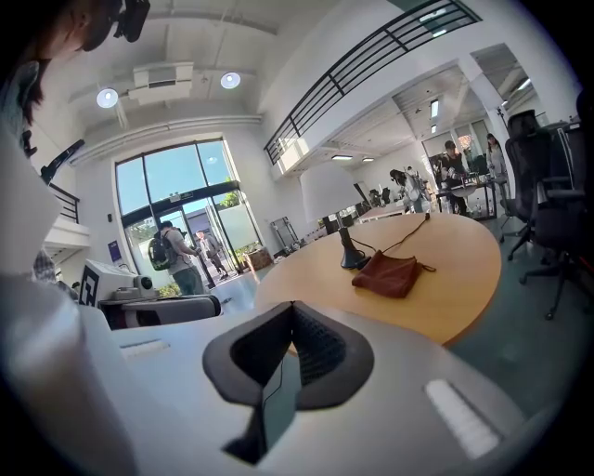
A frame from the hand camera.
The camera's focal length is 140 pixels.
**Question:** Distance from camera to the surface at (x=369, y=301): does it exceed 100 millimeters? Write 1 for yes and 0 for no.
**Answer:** 1

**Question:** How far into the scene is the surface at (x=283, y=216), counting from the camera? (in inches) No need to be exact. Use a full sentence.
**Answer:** Seen from the camera, the surface at (x=283, y=216) lies at a depth of 167 inches.

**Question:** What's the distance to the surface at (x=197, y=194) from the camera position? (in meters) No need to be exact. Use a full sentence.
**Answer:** The surface at (x=197, y=194) is at a depth of 3.30 meters.

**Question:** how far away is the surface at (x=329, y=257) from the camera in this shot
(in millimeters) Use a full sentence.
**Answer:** From the lens, the surface at (x=329, y=257) is about 612 millimeters away.

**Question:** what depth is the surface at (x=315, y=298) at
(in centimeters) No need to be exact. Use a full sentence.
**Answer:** In this image, the depth of the surface at (x=315, y=298) is roughly 36 centimeters.

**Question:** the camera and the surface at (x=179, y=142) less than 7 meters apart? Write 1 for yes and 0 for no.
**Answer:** 1

